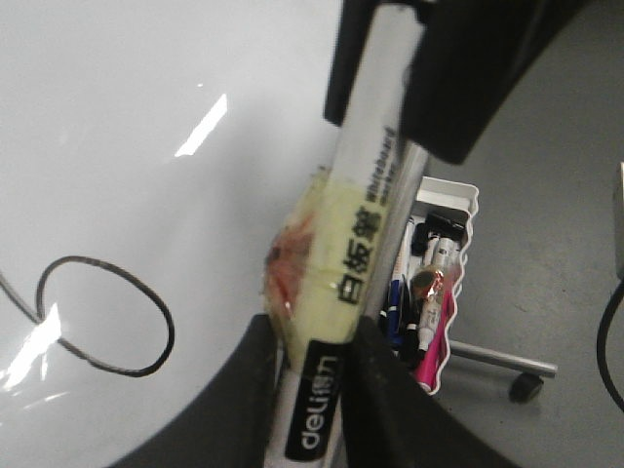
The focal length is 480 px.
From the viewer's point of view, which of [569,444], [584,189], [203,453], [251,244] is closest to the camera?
[203,453]

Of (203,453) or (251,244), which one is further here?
(251,244)

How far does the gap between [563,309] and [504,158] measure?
1.539 feet

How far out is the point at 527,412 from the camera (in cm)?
96.1

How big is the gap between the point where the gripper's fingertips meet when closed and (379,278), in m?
0.158

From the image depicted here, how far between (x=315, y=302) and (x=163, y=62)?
158 mm

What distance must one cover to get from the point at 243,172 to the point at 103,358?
97mm

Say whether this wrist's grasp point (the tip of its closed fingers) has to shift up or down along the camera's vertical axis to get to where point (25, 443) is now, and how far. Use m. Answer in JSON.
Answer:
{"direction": "down", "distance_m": 0.035}

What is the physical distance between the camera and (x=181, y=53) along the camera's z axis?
0.715 feet

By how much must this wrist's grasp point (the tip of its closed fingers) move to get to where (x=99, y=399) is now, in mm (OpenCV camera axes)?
(-70, 28, 44)

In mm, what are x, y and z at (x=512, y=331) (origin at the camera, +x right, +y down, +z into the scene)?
(440, 259, 1066)

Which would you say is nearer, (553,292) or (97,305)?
(97,305)

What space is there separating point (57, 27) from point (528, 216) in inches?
49.16

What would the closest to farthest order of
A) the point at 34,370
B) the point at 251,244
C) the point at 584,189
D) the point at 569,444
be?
the point at 34,370 → the point at 251,244 → the point at 569,444 → the point at 584,189

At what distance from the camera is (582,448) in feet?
2.996

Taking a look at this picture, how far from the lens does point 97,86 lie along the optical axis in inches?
7.48

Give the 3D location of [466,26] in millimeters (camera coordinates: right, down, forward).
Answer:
(30, -36, 94)

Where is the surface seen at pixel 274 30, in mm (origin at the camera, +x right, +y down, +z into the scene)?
(-20, -98, 258)

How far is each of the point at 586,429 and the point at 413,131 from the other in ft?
3.488

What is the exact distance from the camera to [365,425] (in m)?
0.083

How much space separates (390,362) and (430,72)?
0.188ft

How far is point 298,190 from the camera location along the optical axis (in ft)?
0.785

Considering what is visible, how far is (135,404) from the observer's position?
0.546 ft

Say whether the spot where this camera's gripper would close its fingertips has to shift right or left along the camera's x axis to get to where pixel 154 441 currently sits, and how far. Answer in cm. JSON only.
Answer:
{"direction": "left", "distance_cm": 2.1}

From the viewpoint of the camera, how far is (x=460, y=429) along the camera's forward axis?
0.072 metres

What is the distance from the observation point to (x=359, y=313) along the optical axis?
0.320ft

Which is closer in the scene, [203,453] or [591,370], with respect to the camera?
[203,453]
